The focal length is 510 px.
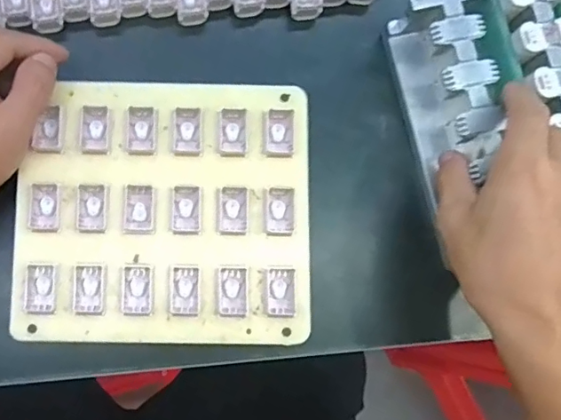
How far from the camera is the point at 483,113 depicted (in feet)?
1.246

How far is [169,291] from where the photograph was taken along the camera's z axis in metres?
0.330

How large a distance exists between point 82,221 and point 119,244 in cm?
3.1

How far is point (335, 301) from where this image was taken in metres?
0.380

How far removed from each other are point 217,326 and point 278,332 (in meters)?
0.041

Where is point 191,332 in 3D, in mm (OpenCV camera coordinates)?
(-60, 81, 327)

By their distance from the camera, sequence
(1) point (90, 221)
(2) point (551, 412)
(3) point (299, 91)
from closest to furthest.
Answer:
1. (2) point (551, 412)
2. (1) point (90, 221)
3. (3) point (299, 91)

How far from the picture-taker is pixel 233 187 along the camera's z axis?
0.354 metres

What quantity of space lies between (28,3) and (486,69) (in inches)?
12.96

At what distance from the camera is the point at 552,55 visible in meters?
0.395

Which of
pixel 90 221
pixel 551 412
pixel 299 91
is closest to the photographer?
pixel 551 412

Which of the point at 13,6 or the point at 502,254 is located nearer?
the point at 502,254

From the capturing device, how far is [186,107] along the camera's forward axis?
35.7 centimetres

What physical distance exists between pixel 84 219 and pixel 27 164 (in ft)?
0.181

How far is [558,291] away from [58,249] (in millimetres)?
297

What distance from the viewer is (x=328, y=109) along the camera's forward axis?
0.402 metres

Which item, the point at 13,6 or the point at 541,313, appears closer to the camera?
the point at 541,313

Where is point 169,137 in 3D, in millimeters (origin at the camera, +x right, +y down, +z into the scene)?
(-79, -50, 351)

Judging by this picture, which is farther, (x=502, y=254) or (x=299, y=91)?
(x=299, y=91)

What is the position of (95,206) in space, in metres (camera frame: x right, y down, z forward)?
(-0.129, -0.002, 0.338)

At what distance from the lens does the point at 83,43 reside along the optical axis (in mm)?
391

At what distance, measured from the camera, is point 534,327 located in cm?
30.4

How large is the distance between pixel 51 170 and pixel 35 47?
8.1 cm
